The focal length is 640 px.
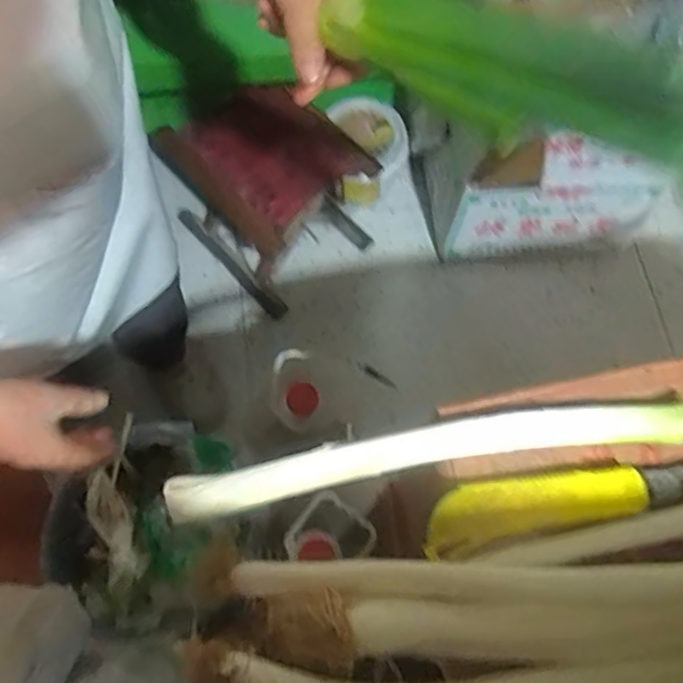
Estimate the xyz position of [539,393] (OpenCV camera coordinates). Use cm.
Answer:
(13.7, 3.6, 44.2)

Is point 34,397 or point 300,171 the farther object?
point 300,171

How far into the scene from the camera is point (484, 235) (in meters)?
1.151

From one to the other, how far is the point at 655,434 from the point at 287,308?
0.838 m

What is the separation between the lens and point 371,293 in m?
1.229

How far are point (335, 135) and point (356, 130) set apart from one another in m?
0.194

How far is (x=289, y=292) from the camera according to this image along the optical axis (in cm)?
120.1

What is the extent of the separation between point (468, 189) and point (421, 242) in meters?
0.243

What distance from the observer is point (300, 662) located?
14.24 inches

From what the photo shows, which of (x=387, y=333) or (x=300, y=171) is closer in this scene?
(x=300, y=171)

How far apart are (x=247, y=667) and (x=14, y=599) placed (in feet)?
1.100

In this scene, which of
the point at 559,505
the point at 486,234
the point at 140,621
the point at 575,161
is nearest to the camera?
the point at 559,505

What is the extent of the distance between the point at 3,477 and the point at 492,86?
1.043m

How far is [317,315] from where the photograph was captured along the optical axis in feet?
3.904

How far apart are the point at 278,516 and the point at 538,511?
0.429 metres

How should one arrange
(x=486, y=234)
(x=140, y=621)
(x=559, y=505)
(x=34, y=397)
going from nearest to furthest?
(x=559, y=505) < (x=34, y=397) < (x=140, y=621) < (x=486, y=234)

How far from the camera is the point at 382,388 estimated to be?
1.143 metres

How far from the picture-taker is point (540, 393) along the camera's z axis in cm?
44.3

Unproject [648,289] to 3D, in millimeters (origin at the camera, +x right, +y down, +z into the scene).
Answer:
(607, -102, 1266)

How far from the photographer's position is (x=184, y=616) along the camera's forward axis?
747 mm

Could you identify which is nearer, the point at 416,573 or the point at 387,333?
the point at 416,573

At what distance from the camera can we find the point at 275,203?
3.371 feet

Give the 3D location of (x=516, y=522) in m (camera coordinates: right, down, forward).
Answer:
(0.107, 0.112, 0.394)
